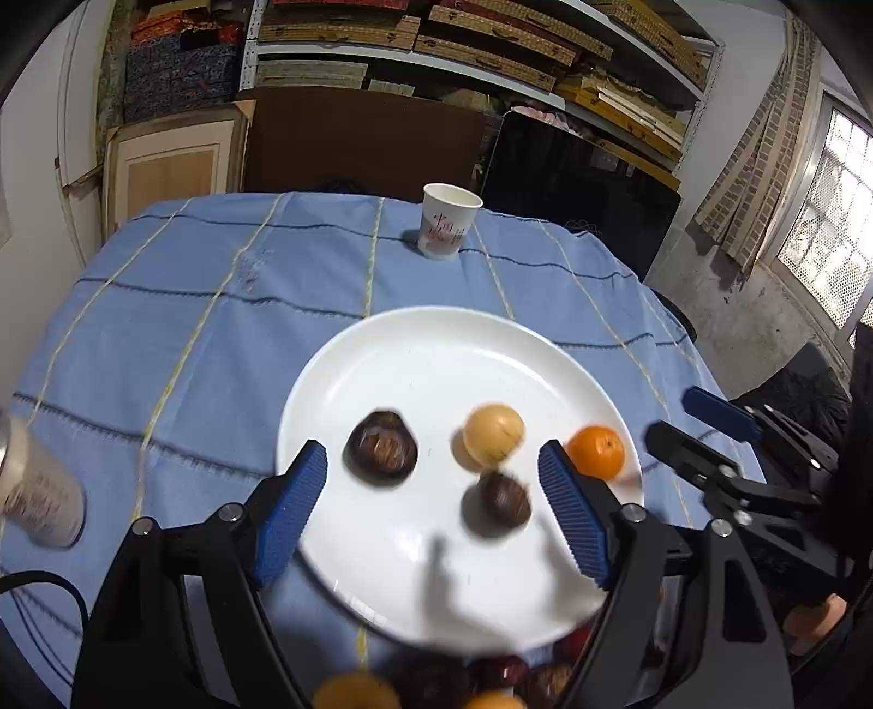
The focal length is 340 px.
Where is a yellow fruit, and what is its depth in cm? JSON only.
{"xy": [494, 435], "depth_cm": 20.6}
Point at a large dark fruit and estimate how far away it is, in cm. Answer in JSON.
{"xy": [382, 453], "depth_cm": 18.7}
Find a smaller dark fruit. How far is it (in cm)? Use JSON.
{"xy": [502, 499], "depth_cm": 18.2}
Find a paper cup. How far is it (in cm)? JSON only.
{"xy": [449, 229], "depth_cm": 37.5}
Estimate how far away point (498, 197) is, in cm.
111.7
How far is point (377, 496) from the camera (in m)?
0.190
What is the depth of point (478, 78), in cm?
86.2
